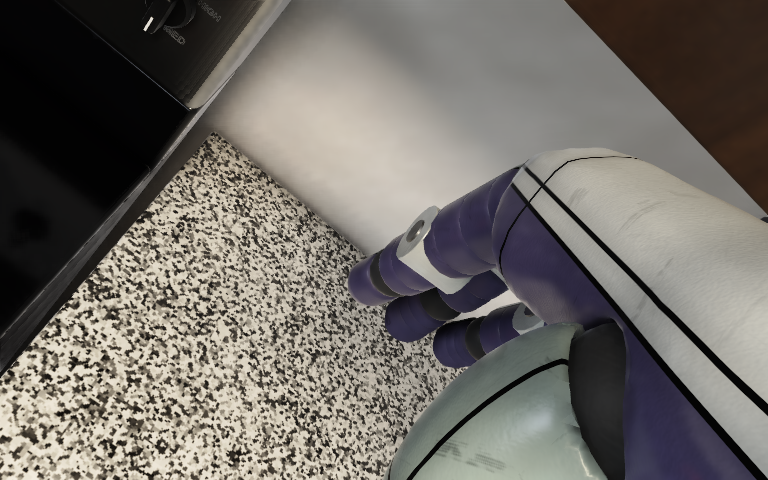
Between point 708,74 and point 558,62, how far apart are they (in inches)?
14.31

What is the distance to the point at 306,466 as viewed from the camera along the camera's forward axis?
0.589 meters

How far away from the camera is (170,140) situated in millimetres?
603

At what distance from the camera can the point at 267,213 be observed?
27.41 inches

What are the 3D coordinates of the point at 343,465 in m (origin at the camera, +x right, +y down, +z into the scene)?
(-0.035, 0.195, 0.612)

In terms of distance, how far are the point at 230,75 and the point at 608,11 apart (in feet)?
1.456

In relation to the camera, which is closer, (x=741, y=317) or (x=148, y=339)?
(x=741, y=317)

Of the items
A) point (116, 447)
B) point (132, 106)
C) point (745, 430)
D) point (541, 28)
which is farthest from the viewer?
point (132, 106)

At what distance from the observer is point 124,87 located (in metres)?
0.578

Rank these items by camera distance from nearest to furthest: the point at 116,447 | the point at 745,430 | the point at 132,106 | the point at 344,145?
1. the point at 745,430
2. the point at 116,447
3. the point at 132,106
4. the point at 344,145

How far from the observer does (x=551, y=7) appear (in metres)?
0.539

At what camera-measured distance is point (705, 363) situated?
0.218 feet

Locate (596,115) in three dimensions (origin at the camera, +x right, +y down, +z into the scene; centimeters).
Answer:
(17.5, -10.3, 58.5)

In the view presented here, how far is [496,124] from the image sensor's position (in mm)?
616

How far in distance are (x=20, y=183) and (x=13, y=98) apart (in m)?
0.081

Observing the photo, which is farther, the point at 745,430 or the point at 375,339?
the point at 375,339

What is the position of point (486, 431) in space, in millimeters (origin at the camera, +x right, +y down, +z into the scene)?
(12, 22, 82)

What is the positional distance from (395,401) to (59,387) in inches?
12.17

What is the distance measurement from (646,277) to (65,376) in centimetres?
49.9

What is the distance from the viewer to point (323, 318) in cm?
67.7

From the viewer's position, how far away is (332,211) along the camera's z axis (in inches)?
28.94

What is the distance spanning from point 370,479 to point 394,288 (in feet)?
1.582

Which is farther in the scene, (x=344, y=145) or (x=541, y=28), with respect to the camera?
(x=344, y=145)
